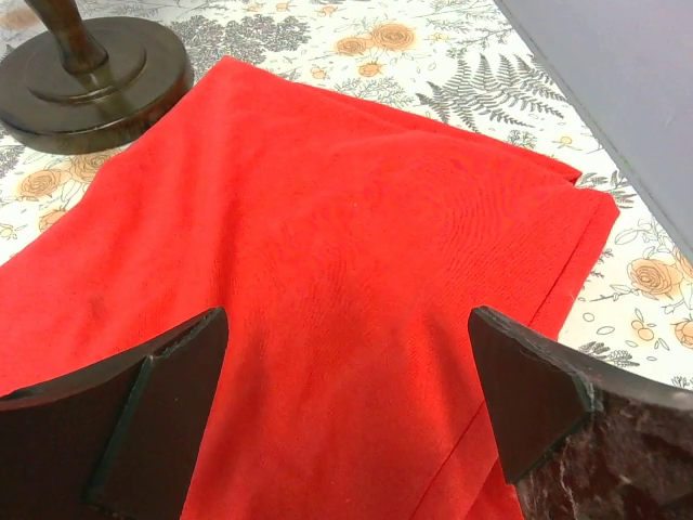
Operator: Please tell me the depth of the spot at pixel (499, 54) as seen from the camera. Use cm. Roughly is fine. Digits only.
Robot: 38
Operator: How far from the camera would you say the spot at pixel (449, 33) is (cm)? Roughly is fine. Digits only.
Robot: 40
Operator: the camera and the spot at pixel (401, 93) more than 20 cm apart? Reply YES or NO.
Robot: YES.
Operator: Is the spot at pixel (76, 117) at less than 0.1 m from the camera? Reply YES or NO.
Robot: NO.
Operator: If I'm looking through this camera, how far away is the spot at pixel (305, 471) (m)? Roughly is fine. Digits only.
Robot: 0.20
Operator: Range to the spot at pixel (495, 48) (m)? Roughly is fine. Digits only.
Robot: 0.39
